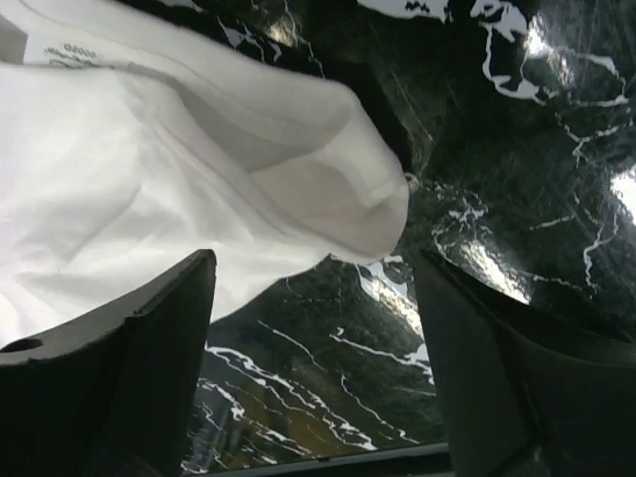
Suppose the gripper grabbed at its current spot and missed the small label at (x=43, y=51); from the camera's view, was the miss to the right or left of the small label at (x=43, y=51)?
right
Which way, right or left, should a helper shove the small label at (x=43, y=51), as seen by the camera, so the gap between it and the gripper grows?
left
